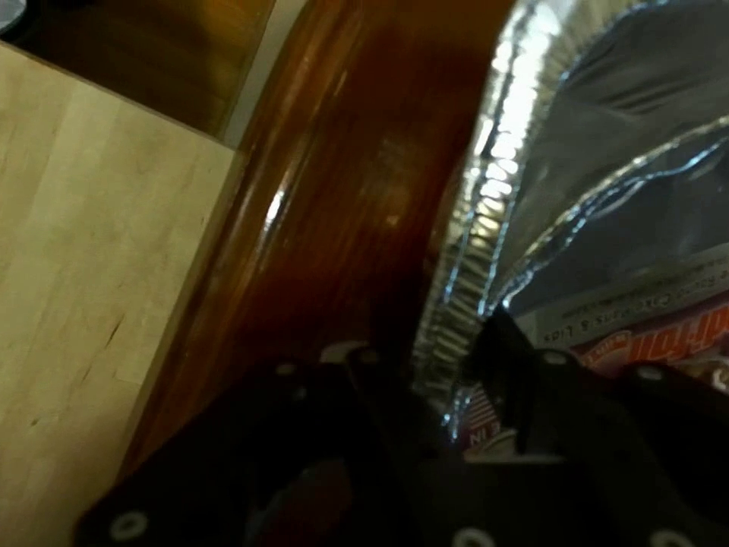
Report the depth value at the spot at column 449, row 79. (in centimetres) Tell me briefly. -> The spot at column 449, row 79 has a depth from the camera of 18.0 cm.
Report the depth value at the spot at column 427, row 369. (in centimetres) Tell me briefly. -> The spot at column 427, row 369 has a depth from the camera of 14.2 cm.
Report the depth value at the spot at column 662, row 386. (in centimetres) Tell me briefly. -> The spot at column 662, row 386 has a depth from the camera of 11.9 cm.
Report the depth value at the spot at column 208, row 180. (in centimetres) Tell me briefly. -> The spot at column 208, row 180 has a depth from the camera of 30.7 cm.
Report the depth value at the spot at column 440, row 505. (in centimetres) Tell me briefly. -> The spot at column 440, row 505 has a depth from the camera of 7.5 cm.
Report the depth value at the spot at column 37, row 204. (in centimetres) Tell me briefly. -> The spot at column 37, row 204 has a depth from the camera of 27.5 cm.
